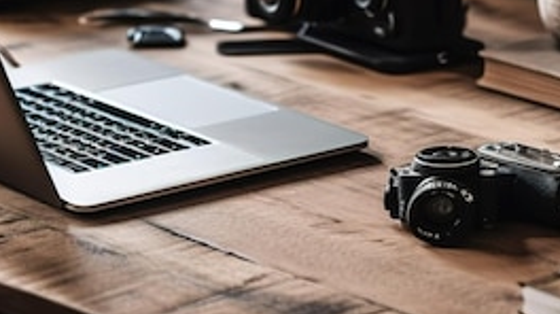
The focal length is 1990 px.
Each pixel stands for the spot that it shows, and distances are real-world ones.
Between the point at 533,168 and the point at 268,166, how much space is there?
0.25 meters

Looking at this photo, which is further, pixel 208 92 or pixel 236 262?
pixel 208 92

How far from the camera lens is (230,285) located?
4.85ft

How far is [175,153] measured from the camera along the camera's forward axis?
1.74 m

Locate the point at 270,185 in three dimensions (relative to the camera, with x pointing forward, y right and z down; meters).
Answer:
(1.71, -0.01, 0.02)

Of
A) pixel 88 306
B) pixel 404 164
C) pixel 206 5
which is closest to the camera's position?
pixel 88 306

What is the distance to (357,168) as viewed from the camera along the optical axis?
5.76 ft

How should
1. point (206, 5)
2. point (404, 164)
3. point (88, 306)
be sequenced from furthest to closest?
point (206, 5) → point (404, 164) → point (88, 306)

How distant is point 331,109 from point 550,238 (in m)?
0.38

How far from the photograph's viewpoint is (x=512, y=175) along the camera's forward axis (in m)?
1.62

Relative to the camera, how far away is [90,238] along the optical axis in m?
1.57

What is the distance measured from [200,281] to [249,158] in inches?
10.4

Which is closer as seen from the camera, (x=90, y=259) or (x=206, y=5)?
(x=90, y=259)

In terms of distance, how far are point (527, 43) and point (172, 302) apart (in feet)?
2.25

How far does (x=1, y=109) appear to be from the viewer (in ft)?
5.27

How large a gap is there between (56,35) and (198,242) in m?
0.66

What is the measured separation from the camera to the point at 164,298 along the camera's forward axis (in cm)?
145

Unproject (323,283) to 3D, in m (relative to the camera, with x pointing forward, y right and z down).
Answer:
(1.49, 0.03, 0.09)

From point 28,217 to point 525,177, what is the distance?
1.33ft

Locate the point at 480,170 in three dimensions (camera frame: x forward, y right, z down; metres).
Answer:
(1.60, 0.16, 0.01)

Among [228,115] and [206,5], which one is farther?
[206,5]

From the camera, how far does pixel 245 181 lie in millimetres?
1717

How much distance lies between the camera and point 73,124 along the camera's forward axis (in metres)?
1.82
